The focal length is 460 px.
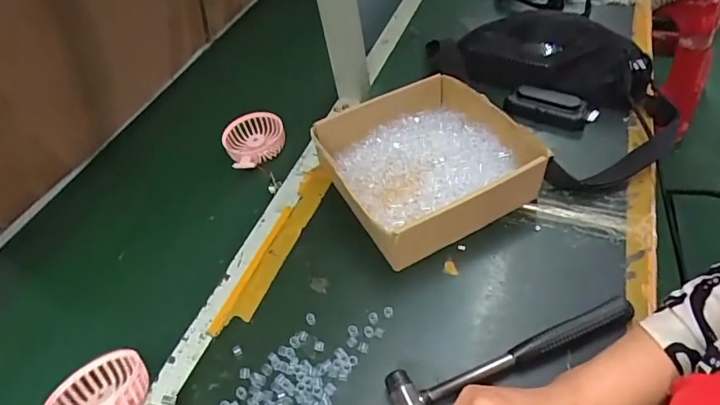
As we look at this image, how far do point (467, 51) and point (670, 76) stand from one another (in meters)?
0.99

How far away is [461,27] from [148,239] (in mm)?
752

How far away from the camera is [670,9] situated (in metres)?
1.22

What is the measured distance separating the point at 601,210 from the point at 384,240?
0.836 feet

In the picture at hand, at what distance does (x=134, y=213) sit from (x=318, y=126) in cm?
59.0

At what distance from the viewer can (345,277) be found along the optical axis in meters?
0.50

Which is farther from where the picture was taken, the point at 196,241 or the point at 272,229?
the point at 196,241

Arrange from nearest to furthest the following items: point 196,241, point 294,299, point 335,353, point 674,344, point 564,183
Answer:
point 674,344, point 335,353, point 294,299, point 564,183, point 196,241

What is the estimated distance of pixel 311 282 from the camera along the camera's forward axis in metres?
0.50

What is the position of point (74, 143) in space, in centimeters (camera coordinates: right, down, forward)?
(-37.8, -7.9, 61.5)

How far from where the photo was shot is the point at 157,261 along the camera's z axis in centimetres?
101.6

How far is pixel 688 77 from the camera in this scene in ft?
4.35

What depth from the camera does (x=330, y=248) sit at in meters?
0.53

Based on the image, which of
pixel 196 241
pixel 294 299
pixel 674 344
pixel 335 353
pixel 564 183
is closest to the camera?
pixel 674 344

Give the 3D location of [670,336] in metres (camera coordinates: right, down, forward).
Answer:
(0.239, 0.103, 0.358)

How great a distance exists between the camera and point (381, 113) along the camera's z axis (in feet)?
1.97

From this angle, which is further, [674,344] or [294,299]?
[294,299]

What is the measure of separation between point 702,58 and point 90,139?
1513 mm

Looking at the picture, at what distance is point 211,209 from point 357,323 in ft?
1.98

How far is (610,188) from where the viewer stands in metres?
0.54

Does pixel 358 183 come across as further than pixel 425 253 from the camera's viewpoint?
Yes

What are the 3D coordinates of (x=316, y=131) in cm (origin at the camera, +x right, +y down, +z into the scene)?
(-5.2, -8.4, 55.3)

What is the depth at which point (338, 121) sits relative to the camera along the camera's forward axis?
0.57m
